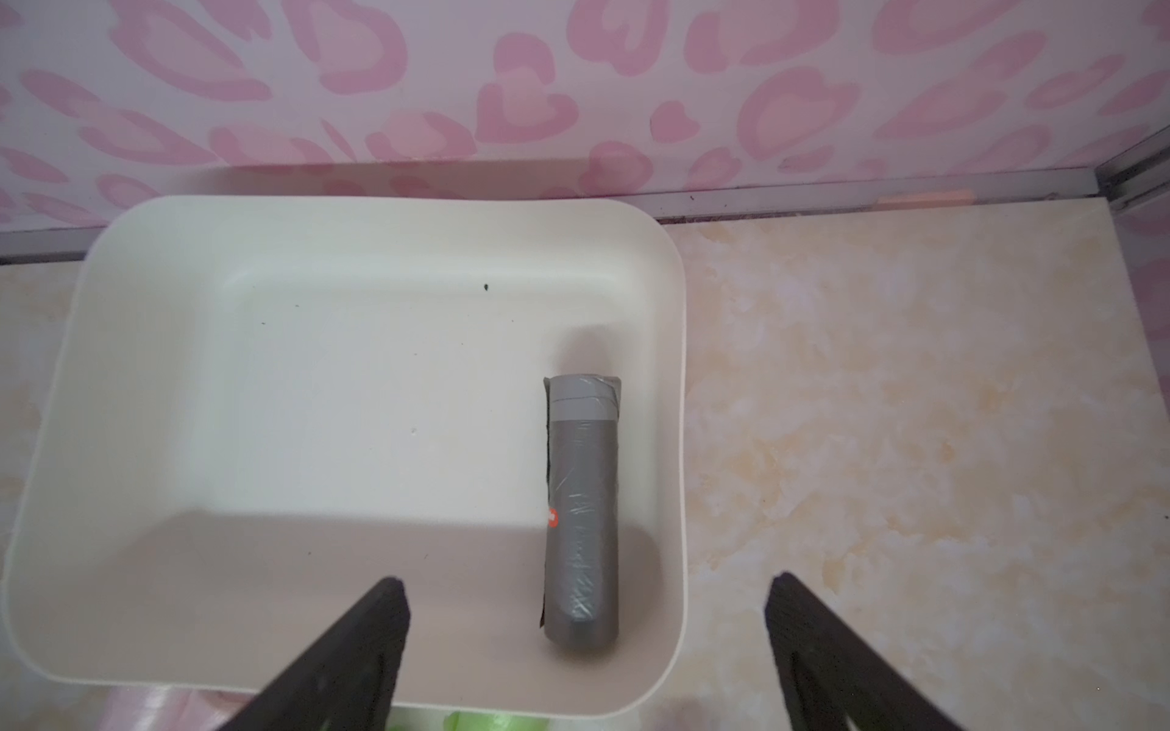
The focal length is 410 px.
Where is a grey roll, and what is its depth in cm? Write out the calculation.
Location: (581, 507)
Endpoints: (550, 513), (617, 514)
Size in the image = sqrt((617 - 550)^2 + (514 - 513)^2) = 67 px
True size ≈ 4.0 cm
Distance = focal length * true size / size in the image = 410 * 4.0 / 67 = 24.5 cm
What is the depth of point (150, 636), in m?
0.24
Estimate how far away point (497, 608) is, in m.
0.27
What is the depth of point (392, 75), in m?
0.23
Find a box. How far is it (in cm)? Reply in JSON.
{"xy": [159, 265], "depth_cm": 26.5}
